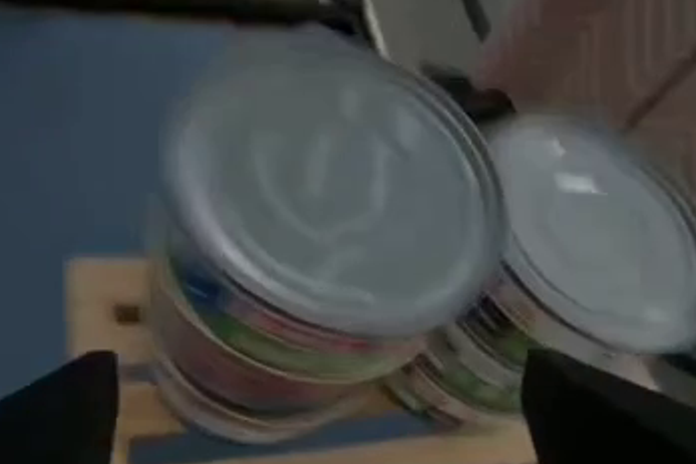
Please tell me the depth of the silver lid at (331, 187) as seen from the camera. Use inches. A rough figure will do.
Looks like 6 in.
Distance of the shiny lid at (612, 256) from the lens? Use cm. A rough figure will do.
I'd estimate 19 cm.
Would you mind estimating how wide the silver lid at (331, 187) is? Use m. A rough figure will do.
About 0.09 m.
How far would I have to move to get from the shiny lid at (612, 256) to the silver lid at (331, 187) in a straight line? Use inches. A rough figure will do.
I get 4 in.
